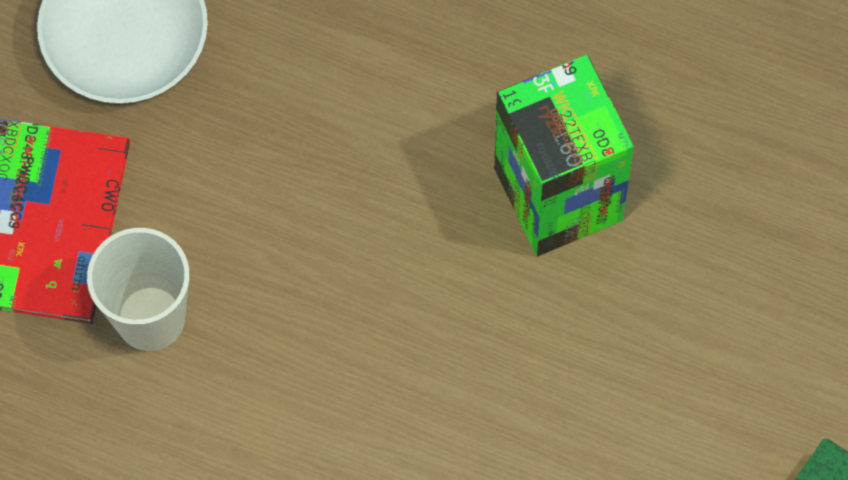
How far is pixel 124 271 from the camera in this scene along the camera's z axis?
204.3 centimetres

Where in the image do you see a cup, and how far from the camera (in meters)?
(141, 286), 2.072 meters

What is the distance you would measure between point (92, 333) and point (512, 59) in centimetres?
34.3

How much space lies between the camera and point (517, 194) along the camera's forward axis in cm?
205.8

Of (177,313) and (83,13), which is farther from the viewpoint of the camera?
(83,13)

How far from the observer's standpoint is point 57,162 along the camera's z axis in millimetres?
2101

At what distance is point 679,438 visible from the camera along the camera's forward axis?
204.2cm

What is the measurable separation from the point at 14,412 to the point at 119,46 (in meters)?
0.27

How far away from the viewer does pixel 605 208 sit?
2053mm

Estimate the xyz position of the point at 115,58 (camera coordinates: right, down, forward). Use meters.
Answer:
(-0.211, -0.124, 2.133)

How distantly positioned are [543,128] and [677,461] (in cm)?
24.3

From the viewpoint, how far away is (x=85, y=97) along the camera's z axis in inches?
83.77

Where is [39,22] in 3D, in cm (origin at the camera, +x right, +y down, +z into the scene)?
(-26.1, -14.8, 211.2)

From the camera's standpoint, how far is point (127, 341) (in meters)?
2.06

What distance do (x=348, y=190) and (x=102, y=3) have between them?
219 mm

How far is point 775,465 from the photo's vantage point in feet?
6.68
